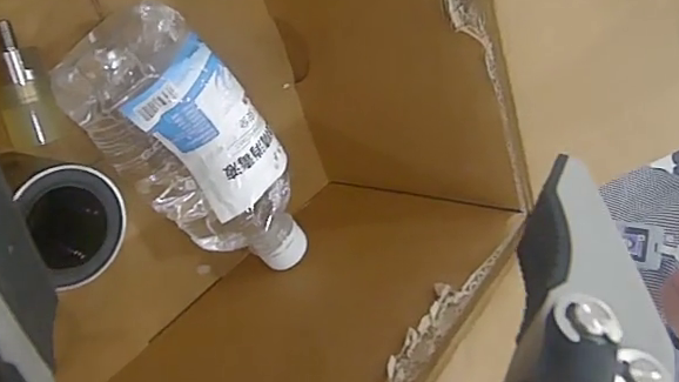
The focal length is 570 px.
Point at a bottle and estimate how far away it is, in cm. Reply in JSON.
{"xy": [158, 102], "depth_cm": 26.4}
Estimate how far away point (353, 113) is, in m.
0.373
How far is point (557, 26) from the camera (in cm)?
28.8
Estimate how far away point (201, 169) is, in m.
0.286
